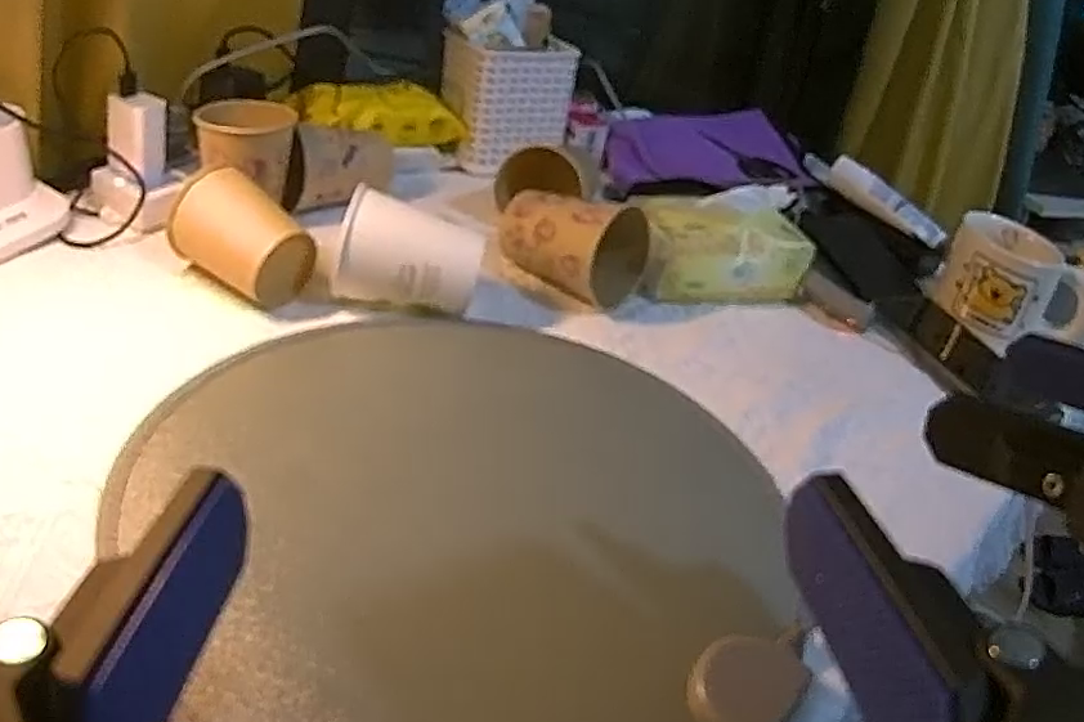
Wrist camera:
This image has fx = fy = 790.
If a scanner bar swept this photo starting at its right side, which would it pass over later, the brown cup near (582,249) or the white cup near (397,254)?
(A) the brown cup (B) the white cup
B
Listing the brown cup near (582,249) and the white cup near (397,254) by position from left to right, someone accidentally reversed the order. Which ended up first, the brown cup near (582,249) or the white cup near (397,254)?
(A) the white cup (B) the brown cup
B
